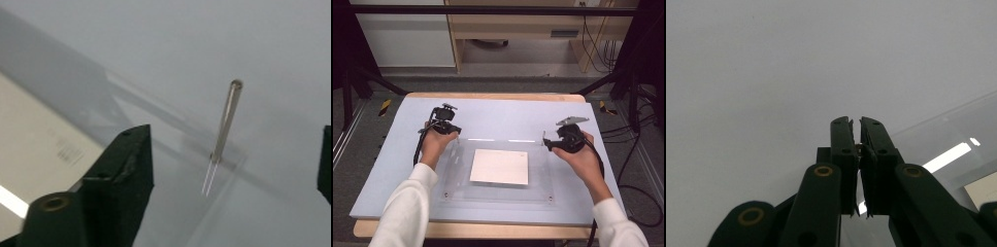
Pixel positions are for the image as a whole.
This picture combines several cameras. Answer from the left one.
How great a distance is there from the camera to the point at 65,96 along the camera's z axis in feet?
0.719

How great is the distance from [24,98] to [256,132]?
6.43 inches

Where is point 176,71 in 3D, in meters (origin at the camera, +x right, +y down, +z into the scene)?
(0.009, -0.040, 0.225)

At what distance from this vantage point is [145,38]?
24.5 centimetres

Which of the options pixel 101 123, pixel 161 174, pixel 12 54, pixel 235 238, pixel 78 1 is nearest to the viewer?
pixel 235 238

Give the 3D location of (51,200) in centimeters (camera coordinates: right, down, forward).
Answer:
(-2.5, 1.8, 7.1)

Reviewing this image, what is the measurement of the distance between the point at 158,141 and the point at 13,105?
10.4 centimetres

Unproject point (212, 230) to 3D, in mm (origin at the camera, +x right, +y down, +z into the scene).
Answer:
(27, 62, 164)

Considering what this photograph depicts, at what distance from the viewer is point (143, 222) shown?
170mm

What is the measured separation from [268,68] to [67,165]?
16.0 centimetres

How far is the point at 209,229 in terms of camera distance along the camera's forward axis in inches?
6.49

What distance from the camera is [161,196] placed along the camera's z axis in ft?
0.580

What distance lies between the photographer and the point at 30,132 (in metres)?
0.206

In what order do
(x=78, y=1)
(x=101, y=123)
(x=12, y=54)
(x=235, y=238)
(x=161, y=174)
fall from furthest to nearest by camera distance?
(x=78, y=1)
(x=12, y=54)
(x=101, y=123)
(x=161, y=174)
(x=235, y=238)

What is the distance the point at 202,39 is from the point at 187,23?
23 mm

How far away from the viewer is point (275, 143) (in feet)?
0.618

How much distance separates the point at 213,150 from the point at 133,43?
0.114 m

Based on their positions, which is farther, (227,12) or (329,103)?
(227,12)

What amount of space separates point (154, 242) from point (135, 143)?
97 millimetres

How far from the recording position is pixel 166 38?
243mm

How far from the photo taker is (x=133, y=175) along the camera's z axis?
0.261 feet

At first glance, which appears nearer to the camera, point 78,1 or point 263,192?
point 263,192

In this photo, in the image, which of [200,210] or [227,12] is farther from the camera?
[227,12]
